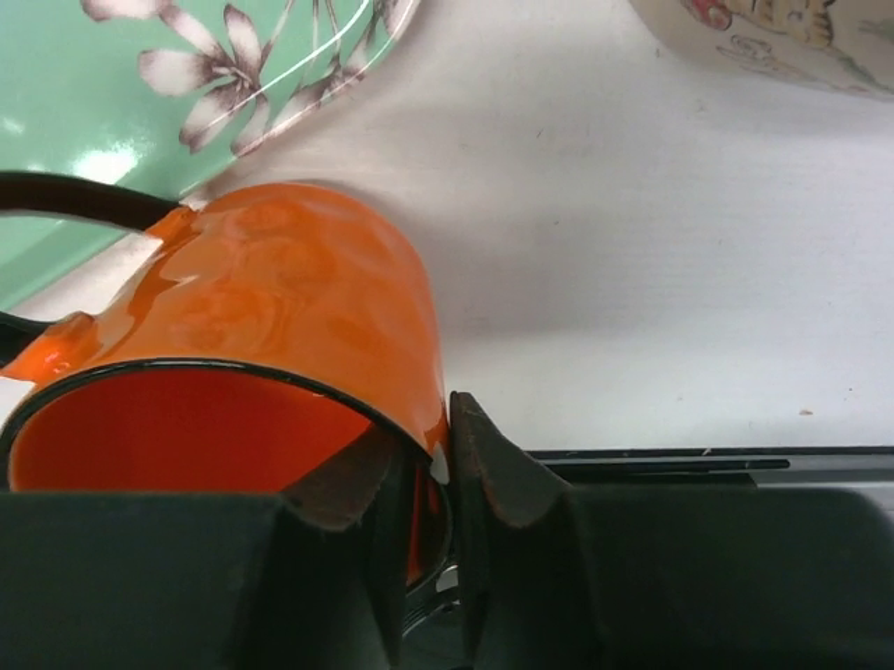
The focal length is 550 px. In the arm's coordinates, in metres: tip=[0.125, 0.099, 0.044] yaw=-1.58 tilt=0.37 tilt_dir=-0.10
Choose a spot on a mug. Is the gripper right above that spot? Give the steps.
Mug: at (833, 45)
Where the gripper would land: (433, 402)
Error right in the image ≈ 0.062 m
Error up in the image ≈ 0.088 m
Image right, in the arm's axes = (cos(yaw), sin(yaw)) = (cos(-1.58), sin(-1.58)) = (-0.009, -1.000)
Image up, in the arm's axes = (-sin(yaw), cos(yaw)) = (1.000, -0.009)
Move = error right × image right + error up × image up = 0.062 × (-0.009, -1.000) + 0.088 × (1.000, -0.009) = (0.087, -0.063) m
Goal = tip + move = (0.125, 0.099) + (0.087, -0.063) = (0.212, 0.036) m
Distance to move = √(0.087² + (-0.063)²) = 0.107 m
Lined up (within 0.02 m)? 0.107 ≥ 0.02, so no
